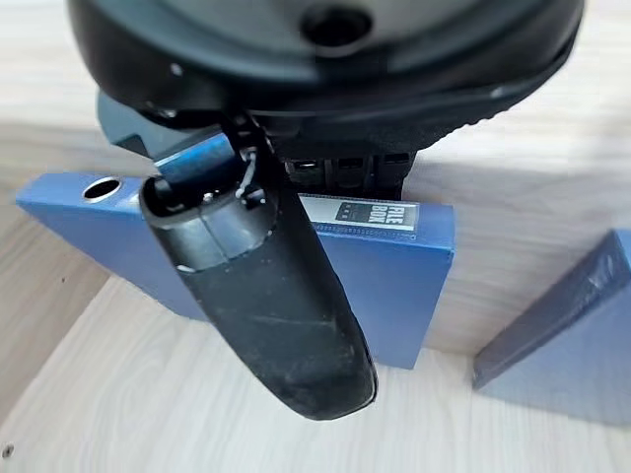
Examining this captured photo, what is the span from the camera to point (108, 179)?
0.658 feet

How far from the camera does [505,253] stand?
194 mm

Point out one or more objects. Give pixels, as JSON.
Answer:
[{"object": "wooden shelf", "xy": [148, 413]}]

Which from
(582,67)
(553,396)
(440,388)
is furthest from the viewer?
(440,388)

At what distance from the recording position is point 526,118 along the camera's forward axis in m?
0.128

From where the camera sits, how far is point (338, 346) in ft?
0.250

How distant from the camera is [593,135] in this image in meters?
0.128

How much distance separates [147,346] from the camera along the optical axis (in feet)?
1.249

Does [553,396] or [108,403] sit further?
[108,403]

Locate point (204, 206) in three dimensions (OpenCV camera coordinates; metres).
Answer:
(-0.020, -0.007, 0.055)

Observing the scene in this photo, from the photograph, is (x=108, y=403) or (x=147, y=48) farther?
(x=108, y=403)

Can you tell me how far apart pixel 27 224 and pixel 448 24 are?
17.51 inches

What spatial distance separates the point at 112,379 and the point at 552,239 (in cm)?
46.1

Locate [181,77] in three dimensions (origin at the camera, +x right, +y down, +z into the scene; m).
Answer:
(-0.021, -0.026, 0.046)

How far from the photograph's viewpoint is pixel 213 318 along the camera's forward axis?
2.61 inches

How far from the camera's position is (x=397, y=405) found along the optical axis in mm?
308

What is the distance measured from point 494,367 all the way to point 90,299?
1.672ft

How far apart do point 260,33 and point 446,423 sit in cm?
35.5
